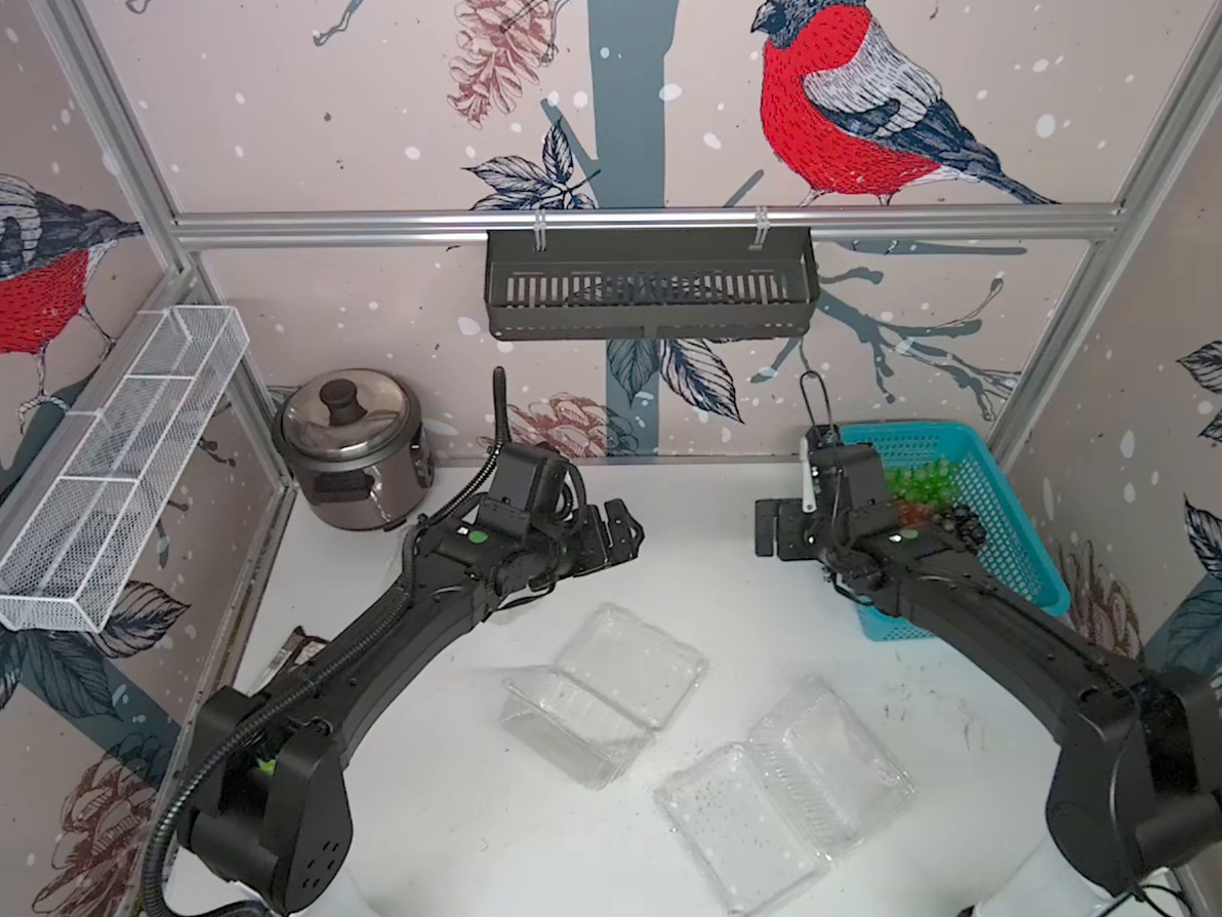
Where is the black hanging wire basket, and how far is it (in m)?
(565, 283), 1.086 m
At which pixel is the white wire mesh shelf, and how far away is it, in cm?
(70, 569), 71.0 cm
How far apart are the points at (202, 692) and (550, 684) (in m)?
0.497
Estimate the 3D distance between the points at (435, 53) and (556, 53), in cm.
13.5
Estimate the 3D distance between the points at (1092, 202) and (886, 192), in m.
0.255
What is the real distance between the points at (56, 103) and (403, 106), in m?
0.359
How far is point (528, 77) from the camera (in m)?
0.848
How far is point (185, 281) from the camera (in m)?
0.970
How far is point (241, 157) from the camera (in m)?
0.903
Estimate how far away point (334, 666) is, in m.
0.499
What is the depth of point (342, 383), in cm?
104.4
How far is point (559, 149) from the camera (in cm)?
91.2
